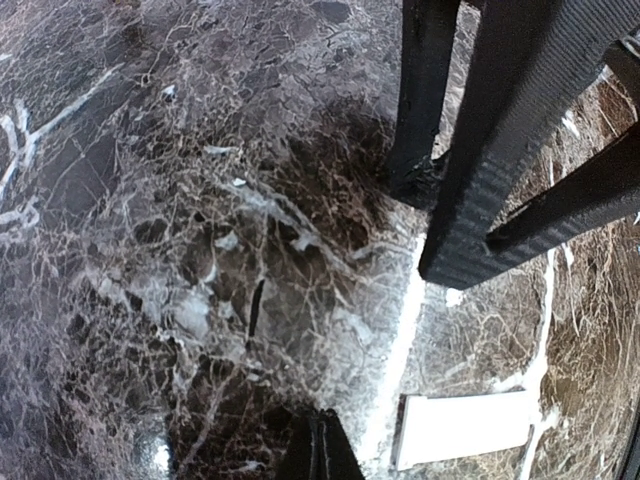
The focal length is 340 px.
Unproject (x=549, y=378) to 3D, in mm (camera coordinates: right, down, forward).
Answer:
(102, 59, 114)

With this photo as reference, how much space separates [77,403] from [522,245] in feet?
0.426

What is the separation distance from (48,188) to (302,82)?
0.326ft

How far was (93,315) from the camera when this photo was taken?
3.54 inches

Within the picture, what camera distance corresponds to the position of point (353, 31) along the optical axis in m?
0.127

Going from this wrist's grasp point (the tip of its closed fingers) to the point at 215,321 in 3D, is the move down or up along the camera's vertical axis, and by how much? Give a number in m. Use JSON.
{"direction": "up", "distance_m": 0.030}

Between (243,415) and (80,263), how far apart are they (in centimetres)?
7.0

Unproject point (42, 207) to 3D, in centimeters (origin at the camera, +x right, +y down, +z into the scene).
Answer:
(-9.2, -1.2, 9.2)

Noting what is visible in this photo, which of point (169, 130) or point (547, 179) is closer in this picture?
point (169, 130)

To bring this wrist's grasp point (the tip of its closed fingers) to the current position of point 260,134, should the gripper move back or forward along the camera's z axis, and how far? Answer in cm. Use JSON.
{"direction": "forward", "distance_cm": 1.8}

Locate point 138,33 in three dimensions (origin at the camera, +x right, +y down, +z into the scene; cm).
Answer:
(-7.1, -8.5, 11.0)

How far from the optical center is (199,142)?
0.349 feet

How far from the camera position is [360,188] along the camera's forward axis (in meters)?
0.113

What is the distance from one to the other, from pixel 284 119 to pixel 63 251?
0.087 m

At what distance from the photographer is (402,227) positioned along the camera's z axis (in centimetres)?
11.3

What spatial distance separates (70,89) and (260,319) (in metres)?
0.113

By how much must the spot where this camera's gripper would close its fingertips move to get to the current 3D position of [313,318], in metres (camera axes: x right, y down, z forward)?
(-0.002, -0.031, 0.010)

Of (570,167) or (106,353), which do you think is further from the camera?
(570,167)

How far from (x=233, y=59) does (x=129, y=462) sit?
0.145m

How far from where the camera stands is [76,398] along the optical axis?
0.083m

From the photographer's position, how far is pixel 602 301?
12.8 centimetres

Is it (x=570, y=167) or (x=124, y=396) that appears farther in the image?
(x=570, y=167)

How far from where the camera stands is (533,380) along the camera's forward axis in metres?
0.113

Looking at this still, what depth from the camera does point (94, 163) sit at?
0.322ft

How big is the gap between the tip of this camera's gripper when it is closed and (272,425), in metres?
0.015
